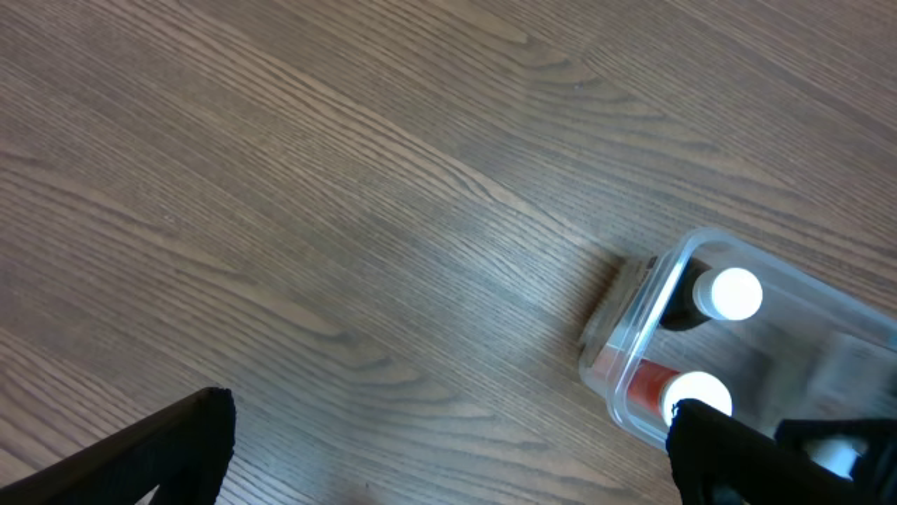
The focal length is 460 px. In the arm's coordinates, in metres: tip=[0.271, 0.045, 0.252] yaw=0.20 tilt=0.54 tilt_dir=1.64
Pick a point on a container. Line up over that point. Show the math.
Container: pixel (802, 359)
Going straight down, the gripper lands at: (422, 323)
Offset right in the image ≈ 0.313 m
Offset up in the image ≈ -0.028 m
Image right, in the arm's axes = (cos(yaw), sin(yaw)) = (cos(0.20), sin(0.20)) = (0.980, 0.199)
Image up, in the arm's axes = (-sin(yaw), cos(yaw)) = (-0.199, 0.980)
Move = offset right × image right + offset up × image up = 0.313 × (0.980, 0.199) + (-0.028) × (-0.199, 0.980) = (0.312, 0.035) m
New position = tip + move = (0.271, 0.045) + (0.312, 0.035) = (0.583, 0.080) m
Distance to move = √(0.312² + 0.035²) = 0.314 m
Lined up before moving (within 0.02 m)? 0.314 ≥ 0.02, so no
